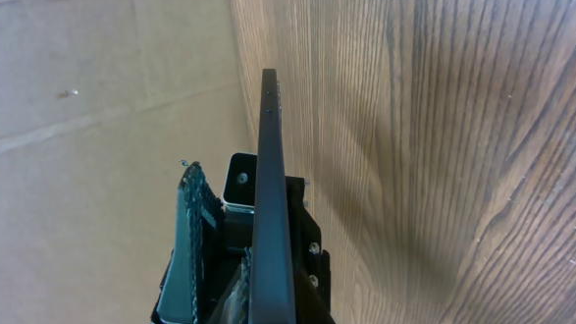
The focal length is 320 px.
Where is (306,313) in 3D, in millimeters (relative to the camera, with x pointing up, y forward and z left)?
(-31, 64, -4)

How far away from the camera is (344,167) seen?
391 millimetres

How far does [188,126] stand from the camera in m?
0.473

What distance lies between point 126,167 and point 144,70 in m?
0.136

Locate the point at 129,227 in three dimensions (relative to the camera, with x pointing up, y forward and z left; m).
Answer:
(-0.099, 0.475, 0.241)

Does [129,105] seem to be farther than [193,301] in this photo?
Yes

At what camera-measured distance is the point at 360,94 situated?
326 millimetres

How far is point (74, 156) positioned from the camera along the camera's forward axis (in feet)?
1.274

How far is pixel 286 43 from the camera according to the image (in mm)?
380

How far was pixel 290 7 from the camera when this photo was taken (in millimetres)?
348

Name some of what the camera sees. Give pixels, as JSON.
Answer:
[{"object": "phone", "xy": [270, 185]}]

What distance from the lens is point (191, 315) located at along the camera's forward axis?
161 millimetres

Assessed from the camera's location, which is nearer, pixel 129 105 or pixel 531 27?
pixel 531 27

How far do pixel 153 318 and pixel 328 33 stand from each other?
0.948ft

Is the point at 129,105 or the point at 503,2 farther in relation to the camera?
the point at 129,105

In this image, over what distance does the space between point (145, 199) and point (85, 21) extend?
0.250 meters

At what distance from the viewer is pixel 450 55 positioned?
0.800 ft

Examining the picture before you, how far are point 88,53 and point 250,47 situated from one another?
0.646ft
